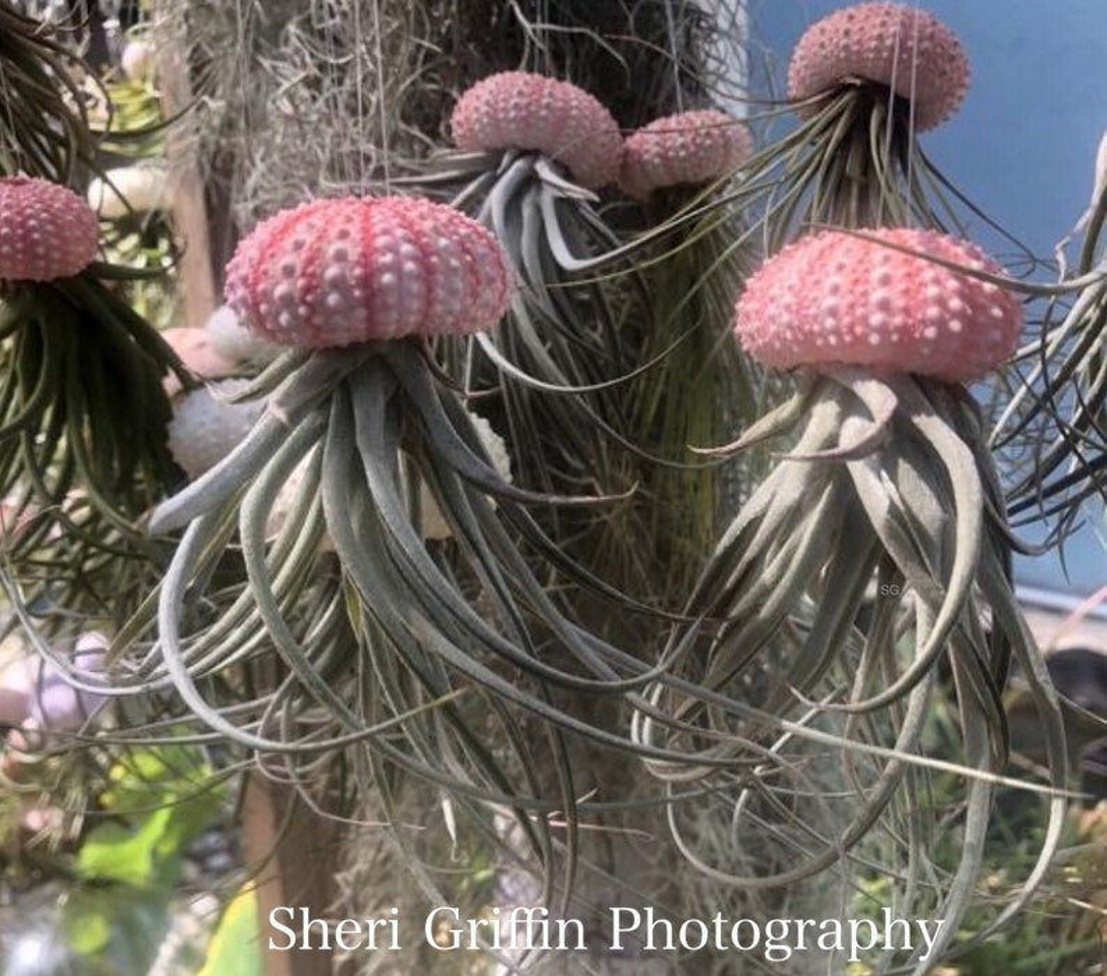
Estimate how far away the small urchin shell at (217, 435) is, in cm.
44.8
